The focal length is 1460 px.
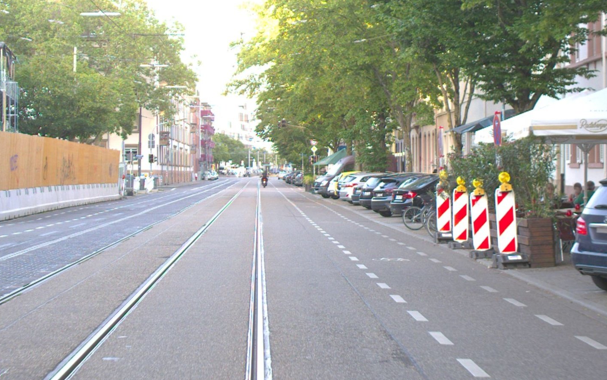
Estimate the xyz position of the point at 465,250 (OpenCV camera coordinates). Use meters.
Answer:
(3.14, 1.17, 28.59)

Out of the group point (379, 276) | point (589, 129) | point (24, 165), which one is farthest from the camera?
point (24, 165)

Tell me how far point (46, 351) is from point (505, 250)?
15.2 m

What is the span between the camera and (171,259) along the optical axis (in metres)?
24.9

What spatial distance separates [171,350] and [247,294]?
18.6 ft

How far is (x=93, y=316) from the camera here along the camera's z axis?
15295 millimetres

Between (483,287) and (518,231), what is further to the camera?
(518,231)

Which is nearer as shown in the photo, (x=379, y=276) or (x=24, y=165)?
(x=379, y=276)

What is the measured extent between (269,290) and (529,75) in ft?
48.3

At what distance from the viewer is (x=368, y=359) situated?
470 inches

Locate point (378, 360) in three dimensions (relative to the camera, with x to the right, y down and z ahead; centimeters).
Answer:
(62, 138, 1199)

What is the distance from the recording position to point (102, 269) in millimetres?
22410

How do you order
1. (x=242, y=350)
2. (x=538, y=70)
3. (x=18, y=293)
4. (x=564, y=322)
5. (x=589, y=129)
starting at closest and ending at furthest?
(x=242, y=350) < (x=564, y=322) < (x=18, y=293) < (x=589, y=129) < (x=538, y=70)

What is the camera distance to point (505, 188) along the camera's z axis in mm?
26204

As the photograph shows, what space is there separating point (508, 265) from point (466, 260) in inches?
80.1

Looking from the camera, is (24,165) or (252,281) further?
(24,165)

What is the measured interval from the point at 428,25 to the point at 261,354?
24709mm

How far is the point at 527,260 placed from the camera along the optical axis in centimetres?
2325

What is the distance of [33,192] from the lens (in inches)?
2090

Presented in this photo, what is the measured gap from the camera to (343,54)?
56045 mm

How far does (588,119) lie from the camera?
23.5 meters

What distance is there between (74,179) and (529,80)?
34974 millimetres

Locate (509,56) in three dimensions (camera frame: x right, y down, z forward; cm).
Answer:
(462, -296, 3288)
